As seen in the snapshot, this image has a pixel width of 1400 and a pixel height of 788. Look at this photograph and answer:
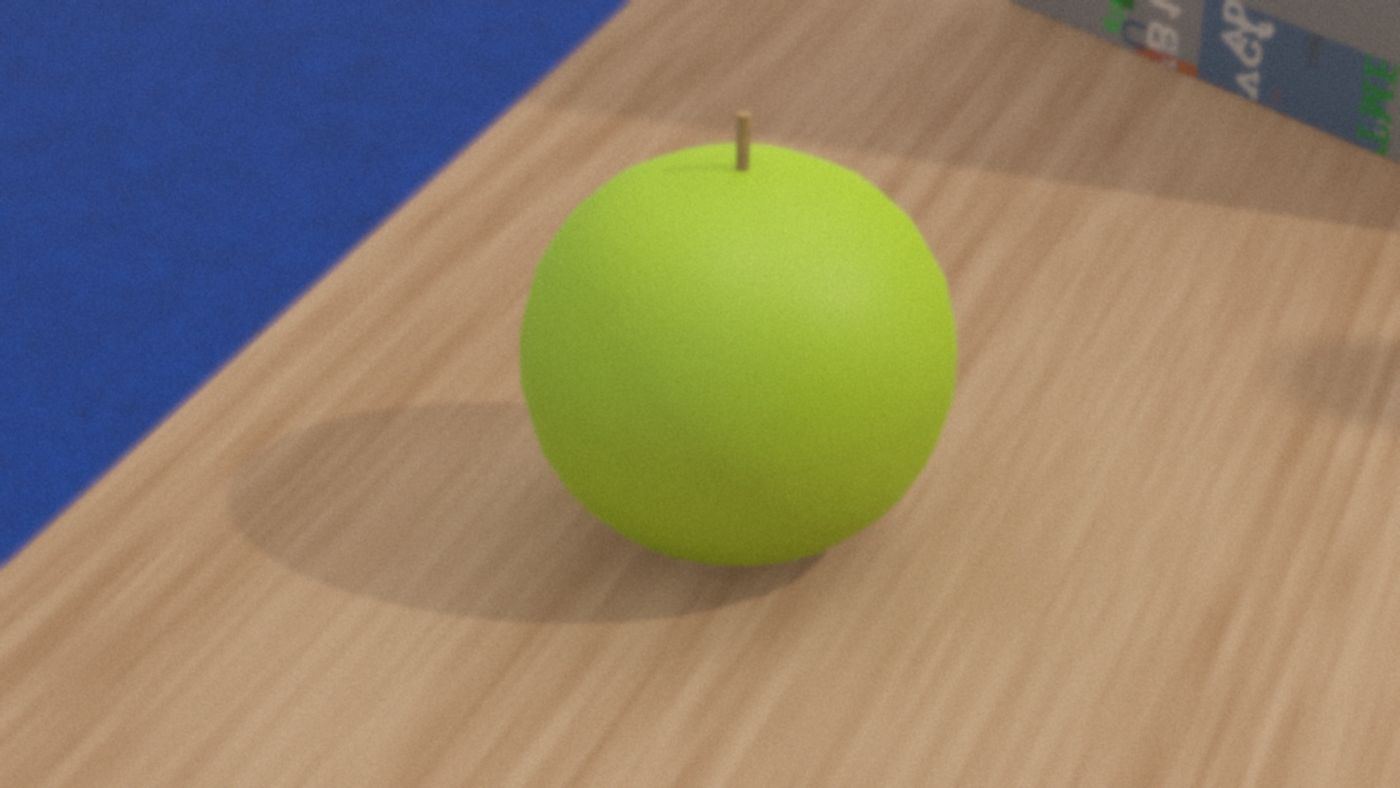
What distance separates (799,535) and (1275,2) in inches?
10.31

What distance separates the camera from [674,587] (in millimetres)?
548

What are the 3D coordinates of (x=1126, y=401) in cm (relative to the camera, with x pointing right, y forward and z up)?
(8.4, 61.2, -0.1)

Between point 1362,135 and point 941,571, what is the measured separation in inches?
8.74

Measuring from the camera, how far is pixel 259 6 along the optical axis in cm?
337.9

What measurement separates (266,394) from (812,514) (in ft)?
0.442

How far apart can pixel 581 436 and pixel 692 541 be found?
2.6 cm

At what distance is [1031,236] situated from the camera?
26.75 inches

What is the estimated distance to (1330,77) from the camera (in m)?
0.726

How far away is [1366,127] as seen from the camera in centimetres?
72.1

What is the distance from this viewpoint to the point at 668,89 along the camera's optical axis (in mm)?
751

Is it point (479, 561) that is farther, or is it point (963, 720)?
point (479, 561)

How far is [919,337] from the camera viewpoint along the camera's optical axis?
0.526m

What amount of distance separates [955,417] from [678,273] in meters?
0.107

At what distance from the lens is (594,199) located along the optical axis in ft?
1.770

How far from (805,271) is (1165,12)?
27.4 cm

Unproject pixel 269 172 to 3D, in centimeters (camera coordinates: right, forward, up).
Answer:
(-41.2, 298.9, 21.2)

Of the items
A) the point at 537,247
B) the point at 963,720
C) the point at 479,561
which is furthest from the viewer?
the point at 537,247

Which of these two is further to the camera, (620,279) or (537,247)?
(537,247)

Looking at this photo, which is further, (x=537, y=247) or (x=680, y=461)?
(x=537, y=247)

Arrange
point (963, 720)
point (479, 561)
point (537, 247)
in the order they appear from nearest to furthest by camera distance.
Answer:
1. point (963, 720)
2. point (479, 561)
3. point (537, 247)

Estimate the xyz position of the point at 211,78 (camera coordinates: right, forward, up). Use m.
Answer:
(-0.500, 3.196, 0.323)

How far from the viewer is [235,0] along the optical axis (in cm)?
339.4
